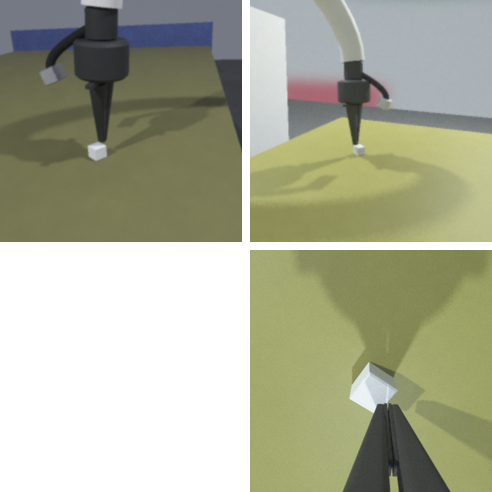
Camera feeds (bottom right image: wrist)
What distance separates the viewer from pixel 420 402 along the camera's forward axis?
0.452ft

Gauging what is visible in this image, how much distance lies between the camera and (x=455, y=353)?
0.411ft

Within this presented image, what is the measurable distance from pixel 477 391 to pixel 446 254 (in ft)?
0.298

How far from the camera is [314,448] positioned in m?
0.151

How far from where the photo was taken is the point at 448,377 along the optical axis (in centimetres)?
13.1

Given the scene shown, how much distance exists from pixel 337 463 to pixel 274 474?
5.4 cm

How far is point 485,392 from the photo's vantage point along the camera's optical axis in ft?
0.446

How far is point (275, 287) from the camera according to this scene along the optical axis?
0.359 ft

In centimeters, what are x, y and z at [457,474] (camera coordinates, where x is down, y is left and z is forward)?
(8.9, -7.4, 16.3)

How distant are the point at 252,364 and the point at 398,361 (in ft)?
0.314

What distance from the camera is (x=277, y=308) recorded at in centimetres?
11.4

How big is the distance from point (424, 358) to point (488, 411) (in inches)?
2.62

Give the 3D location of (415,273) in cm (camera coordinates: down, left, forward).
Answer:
(-5.5, -2.5, 10.8)

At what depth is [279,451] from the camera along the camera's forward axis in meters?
0.151

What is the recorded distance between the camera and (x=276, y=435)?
0.145 m

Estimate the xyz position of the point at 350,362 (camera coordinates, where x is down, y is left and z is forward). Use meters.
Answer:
(-0.005, 0.014, 0.126)
